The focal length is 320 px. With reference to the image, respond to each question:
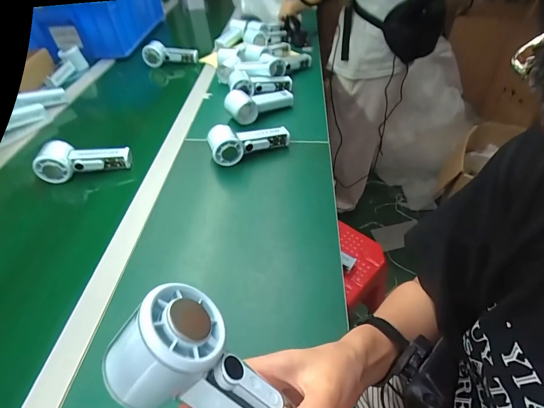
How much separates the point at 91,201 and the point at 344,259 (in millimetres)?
564

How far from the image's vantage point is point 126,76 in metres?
1.06

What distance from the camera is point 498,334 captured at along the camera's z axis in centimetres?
26.6

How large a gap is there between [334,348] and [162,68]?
105.2 centimetres

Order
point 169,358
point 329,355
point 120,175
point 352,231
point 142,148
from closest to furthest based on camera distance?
point 169,358 → point 329,355 → point 120,175 → point 352,231 → point 142,148

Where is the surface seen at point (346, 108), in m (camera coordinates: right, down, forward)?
(0.229, -0.292, 0.966)

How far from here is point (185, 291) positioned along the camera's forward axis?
209mm

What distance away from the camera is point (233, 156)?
23.36 inches

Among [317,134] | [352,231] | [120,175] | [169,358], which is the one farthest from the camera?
[317,134]

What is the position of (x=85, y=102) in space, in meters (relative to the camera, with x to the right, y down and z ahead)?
(-0.617, -0.337, 1.046)

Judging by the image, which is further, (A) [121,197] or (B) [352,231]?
(B) [352,231]

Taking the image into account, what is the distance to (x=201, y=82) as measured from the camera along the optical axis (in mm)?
839

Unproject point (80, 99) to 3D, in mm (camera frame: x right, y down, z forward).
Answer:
(-626, -343, 1034)

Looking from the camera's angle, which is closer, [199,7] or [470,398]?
[470,398]

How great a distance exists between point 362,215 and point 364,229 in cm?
6.8

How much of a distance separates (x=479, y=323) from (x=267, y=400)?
0.21 meters

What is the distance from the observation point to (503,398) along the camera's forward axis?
0.27 m

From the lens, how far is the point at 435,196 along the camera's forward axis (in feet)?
5.01

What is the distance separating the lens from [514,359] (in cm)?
25.3

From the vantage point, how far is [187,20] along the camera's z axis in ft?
5.41

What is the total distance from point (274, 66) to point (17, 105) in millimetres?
663

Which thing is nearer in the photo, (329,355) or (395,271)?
(329,355)
